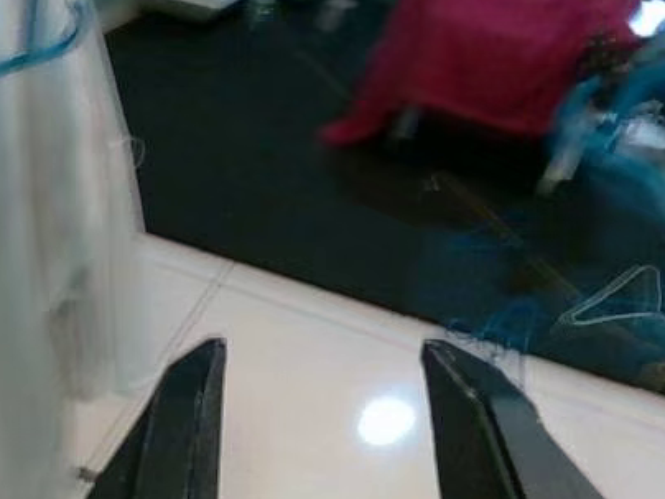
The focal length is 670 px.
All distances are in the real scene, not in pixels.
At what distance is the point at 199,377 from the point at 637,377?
4.161ft

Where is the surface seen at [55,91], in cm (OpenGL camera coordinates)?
(-16.8, 9.6, -39.0)

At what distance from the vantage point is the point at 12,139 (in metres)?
0.374

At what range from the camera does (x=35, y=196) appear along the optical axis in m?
0.417

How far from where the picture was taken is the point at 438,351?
106 mm

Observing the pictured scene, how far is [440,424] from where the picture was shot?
0.312ft

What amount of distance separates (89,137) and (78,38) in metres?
0.063

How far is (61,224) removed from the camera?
17.19 inches

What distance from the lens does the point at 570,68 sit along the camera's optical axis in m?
1.453

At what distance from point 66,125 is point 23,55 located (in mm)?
61

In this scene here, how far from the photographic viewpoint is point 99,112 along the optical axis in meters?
0.430

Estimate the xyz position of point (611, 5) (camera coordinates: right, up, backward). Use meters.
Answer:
(0.577, 0.507, -1.471)

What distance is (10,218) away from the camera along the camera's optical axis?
395 millimetres

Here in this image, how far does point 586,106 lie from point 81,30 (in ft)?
4.440

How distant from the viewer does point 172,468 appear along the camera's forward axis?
0.076 meters

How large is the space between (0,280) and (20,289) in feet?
0.066

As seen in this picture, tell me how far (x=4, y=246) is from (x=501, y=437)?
390 millimetres

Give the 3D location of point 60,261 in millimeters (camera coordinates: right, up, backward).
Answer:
(-192, -8, -452)
